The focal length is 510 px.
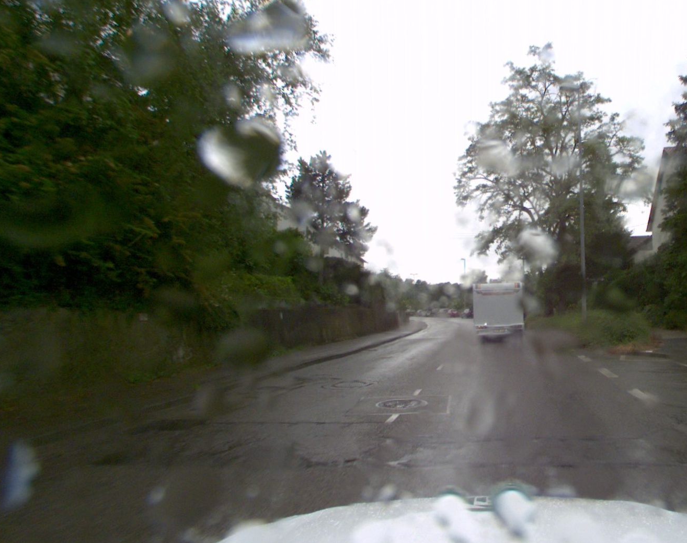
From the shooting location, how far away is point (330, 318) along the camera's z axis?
78.8 feet

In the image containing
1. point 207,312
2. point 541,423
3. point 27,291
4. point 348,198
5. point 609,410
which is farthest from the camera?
point 348,198

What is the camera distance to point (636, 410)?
6.39 metres

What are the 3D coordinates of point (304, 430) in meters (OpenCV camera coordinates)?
(-0.45, 2.02, 6.80)

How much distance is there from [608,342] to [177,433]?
13126mm

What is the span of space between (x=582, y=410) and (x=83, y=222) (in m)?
8.70

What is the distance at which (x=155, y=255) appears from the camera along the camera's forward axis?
1263 cm

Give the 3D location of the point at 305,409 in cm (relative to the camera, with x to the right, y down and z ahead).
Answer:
(-52, 213, 823)

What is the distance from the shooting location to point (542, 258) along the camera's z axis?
28277 millimetres

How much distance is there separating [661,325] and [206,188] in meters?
20.9

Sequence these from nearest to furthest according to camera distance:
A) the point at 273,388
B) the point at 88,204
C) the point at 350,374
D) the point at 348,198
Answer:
the point at 88,204, the point at 273,388, the point at 350,374, the point at 348,198

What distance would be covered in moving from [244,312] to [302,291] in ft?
33.9

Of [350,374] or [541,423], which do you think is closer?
[541,423]

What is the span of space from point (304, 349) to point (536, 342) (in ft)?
30.6

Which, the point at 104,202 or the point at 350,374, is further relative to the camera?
the point at 350,374

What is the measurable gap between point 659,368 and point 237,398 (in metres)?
9.33

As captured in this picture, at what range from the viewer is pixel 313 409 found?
8.19m

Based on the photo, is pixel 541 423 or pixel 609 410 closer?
pixel 541 423

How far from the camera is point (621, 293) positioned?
28127mm

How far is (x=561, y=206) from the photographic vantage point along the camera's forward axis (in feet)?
83.9

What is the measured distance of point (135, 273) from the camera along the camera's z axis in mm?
11722

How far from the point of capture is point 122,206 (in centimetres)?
1041

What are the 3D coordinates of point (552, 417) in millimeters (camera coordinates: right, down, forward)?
(2789, 1939, 6278)
